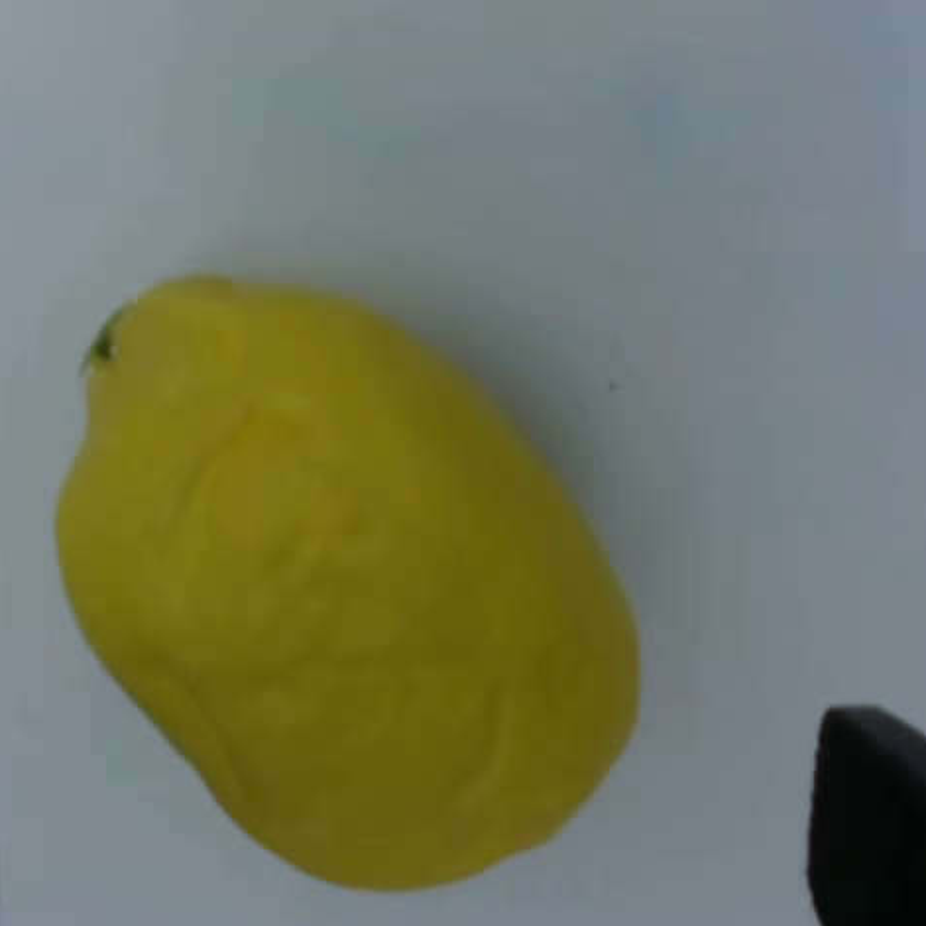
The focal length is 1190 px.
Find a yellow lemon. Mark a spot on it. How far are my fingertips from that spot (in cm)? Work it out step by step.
Where the fingertips would meet: at (386, 771), depth ≈ 12.0 cm
Yellow lemon: at (341, 592), depth ≈ 14.4 cm
Forward = object depth - fingertip depth = 14.4 - 12.0 = 2.4 cm
Right of the fingertips ≈ -0.5 cm
Down from the fingertips ≈ -1.6 cm
Straight-line distance = √(forward² + right² + down²) = √(2.4² + (-0.5)² + (-1.6)²) = 2.9 cm
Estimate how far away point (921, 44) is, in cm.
18.9
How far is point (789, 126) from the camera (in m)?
0.191
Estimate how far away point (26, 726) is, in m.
0.206
